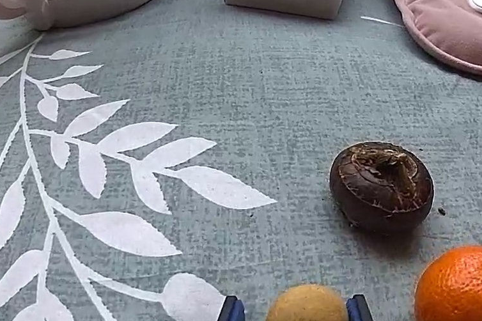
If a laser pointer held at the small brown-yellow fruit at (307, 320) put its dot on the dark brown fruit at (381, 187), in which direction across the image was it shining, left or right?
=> right
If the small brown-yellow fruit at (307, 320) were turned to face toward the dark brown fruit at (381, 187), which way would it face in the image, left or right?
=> right
